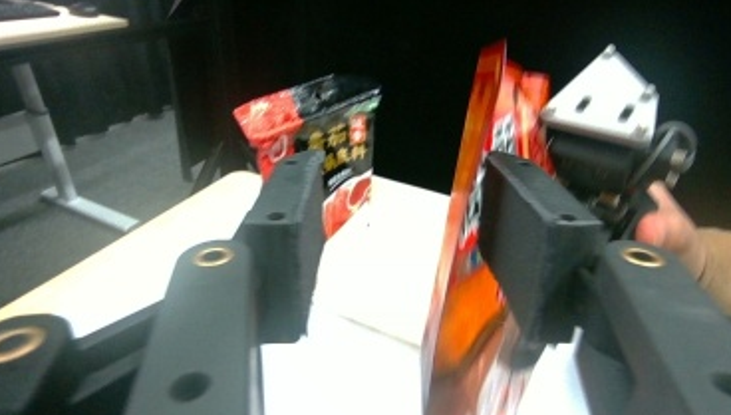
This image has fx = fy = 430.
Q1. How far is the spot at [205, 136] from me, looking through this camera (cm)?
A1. 153.3 cm.

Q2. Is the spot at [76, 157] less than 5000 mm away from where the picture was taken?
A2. Yep.

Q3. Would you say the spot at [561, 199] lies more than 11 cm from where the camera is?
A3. Nope.

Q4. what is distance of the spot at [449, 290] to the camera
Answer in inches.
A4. 5.0 in.

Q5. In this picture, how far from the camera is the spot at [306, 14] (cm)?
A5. 128.4 cm.

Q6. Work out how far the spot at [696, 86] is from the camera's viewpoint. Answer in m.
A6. 0.814 m.

